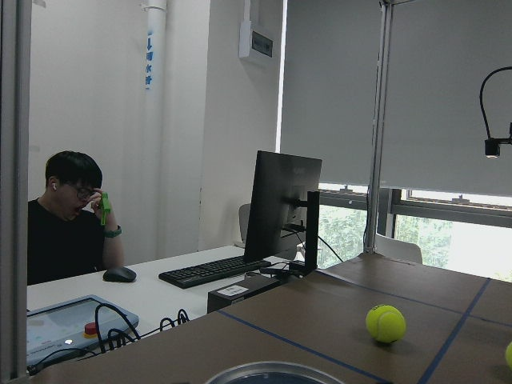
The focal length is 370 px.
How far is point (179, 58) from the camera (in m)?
2.438
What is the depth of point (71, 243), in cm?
134.9
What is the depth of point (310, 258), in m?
1.199
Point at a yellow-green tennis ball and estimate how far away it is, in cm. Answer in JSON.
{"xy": [386, 327], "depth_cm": 65.2}
